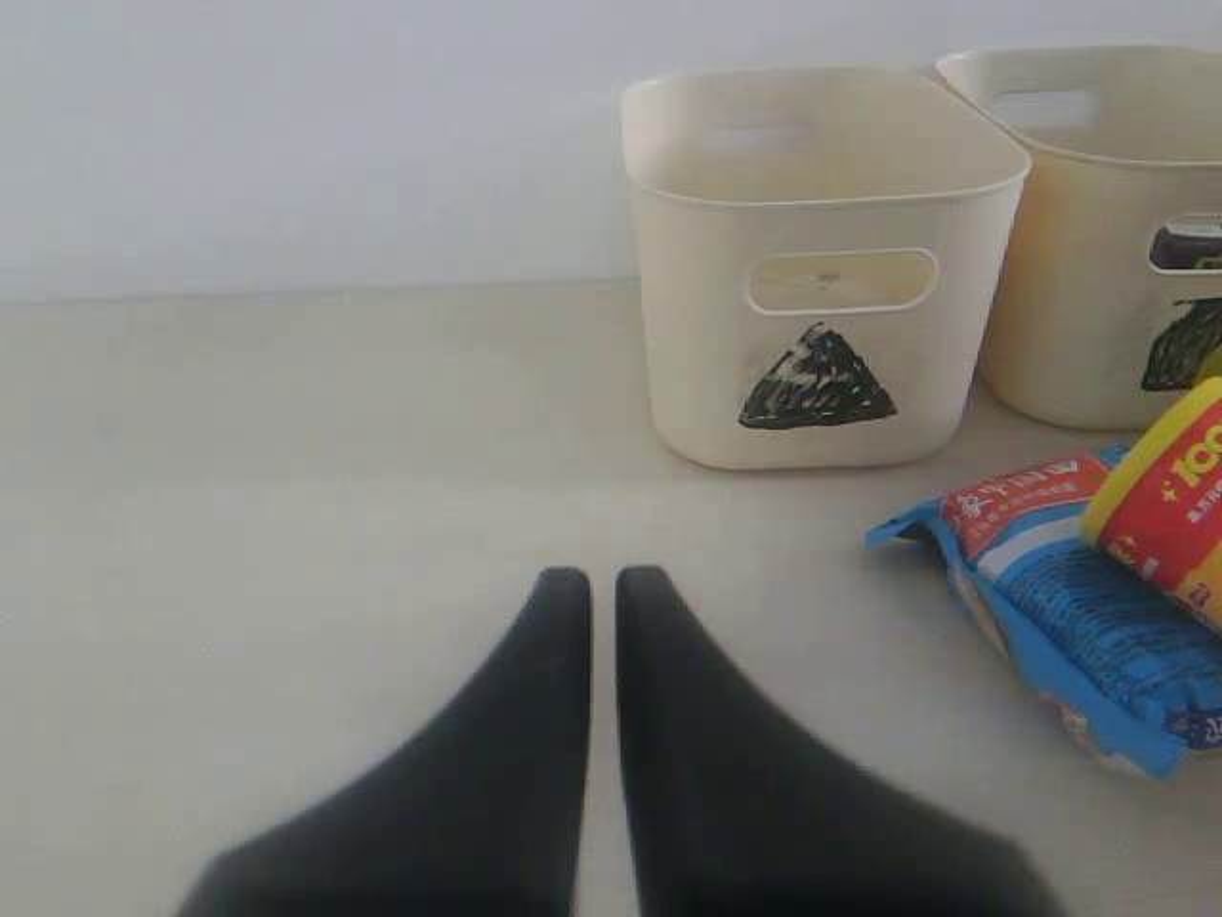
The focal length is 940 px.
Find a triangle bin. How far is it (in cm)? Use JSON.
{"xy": [821, 249], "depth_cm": 38.3}
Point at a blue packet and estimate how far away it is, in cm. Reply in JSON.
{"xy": [1089, 610], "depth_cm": 30.8}
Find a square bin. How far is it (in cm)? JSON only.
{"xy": [1110, 230], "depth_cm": 41.3}
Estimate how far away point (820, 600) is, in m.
0.388
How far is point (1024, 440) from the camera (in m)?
0.486
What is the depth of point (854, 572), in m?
0.402
